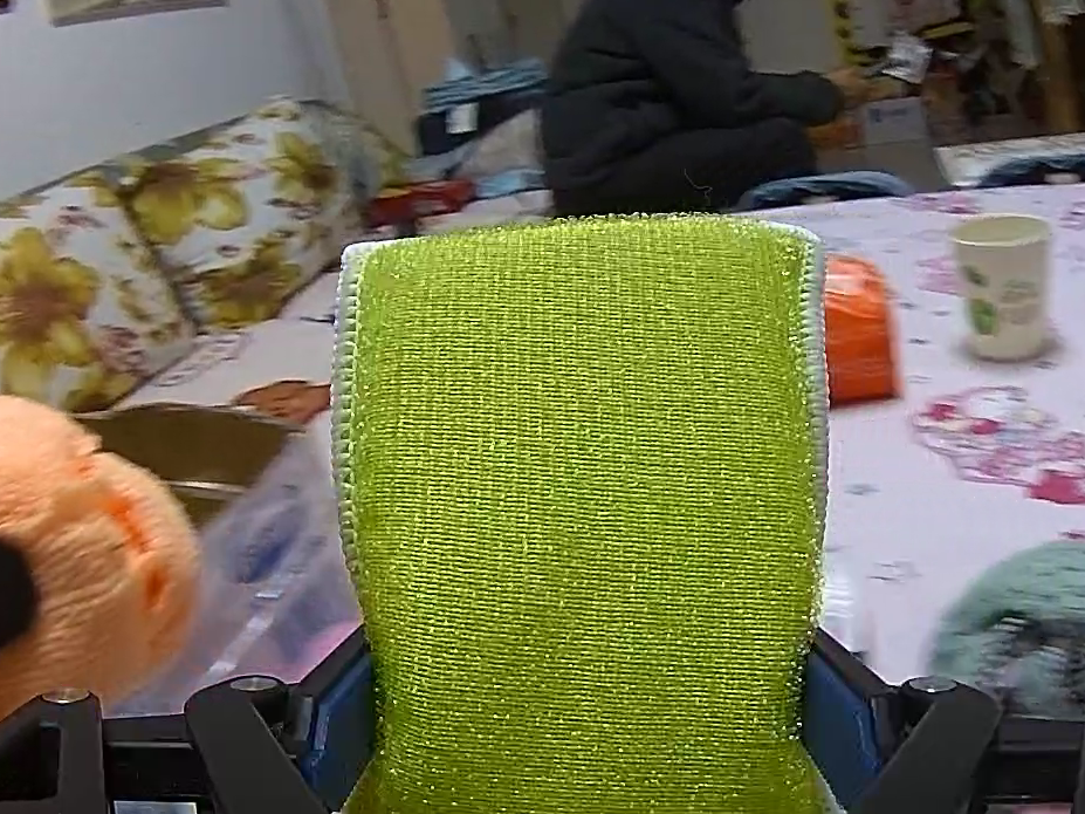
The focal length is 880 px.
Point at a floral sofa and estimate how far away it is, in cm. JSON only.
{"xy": [28, 301], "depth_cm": 99.5}
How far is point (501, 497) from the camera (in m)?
0.116
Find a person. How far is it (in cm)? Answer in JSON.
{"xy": [696, 55], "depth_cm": 136.4}
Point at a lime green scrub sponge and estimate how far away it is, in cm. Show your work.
Location: (578, 535)
Edge pixels: (345, 557), (822, 544)
Span in pixels = √((822 - 345)² + (557 - 544)²) = 477 px
Real span ≈ 6.6 cm
Depth = focal length · real span / span in pixels = 880 · 6.6 / 477 = 12.2 cm
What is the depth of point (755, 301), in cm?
11.6
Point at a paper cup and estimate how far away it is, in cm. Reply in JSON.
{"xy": [1001, 284], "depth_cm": 45.6}
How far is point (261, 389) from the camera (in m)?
1.006
